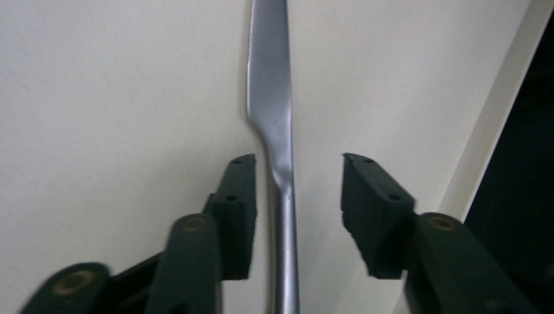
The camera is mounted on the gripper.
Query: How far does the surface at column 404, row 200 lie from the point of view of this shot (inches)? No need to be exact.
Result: 3 in
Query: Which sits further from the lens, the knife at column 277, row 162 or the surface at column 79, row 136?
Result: The knife at column 277, row 162
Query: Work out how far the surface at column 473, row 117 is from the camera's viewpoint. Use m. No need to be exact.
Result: 0.19 m
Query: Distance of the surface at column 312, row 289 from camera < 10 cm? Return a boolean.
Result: False
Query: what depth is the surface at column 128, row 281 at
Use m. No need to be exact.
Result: 0.06 m
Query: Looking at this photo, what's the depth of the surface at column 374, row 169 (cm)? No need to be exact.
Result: 9 cm
